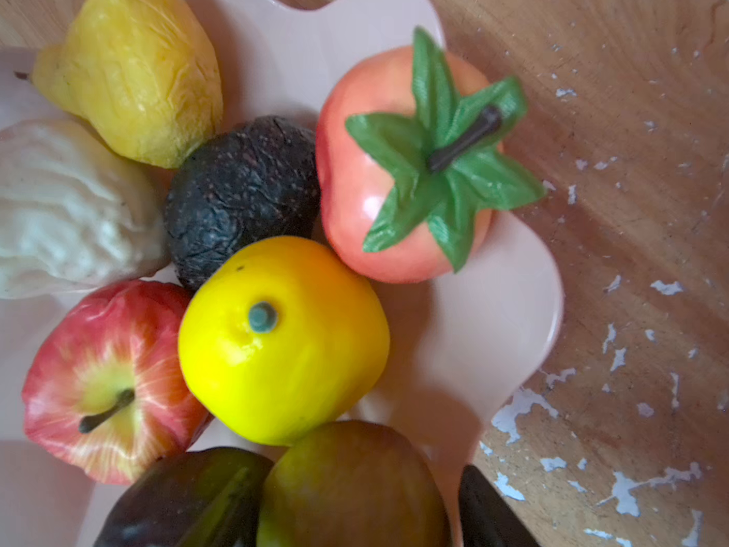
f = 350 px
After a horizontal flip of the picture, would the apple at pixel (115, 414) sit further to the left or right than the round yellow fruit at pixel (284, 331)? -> right
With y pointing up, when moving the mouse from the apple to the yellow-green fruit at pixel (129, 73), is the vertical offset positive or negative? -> positive
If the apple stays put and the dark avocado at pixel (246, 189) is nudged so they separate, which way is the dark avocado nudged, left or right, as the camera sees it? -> right
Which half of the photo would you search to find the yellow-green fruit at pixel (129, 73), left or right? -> left
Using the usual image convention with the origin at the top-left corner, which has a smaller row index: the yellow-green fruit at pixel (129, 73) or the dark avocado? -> the yellow-green fruit
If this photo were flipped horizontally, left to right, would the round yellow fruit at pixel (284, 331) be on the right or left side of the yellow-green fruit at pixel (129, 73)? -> left
